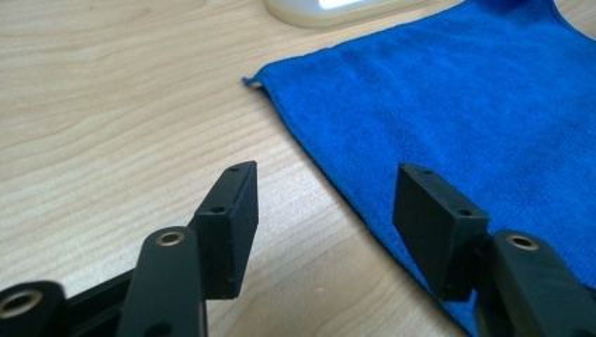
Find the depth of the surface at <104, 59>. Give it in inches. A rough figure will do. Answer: 7 inches
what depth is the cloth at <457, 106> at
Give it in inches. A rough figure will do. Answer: 8 inches
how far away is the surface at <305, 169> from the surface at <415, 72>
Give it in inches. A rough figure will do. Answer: 5 inches
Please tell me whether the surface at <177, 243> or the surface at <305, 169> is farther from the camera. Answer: the surface at <305, 169>
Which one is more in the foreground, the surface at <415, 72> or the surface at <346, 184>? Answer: the surface at <346, 184>
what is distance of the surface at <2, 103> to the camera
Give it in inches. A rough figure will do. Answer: 6 inches
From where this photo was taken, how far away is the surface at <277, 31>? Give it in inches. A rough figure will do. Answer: 9 inches
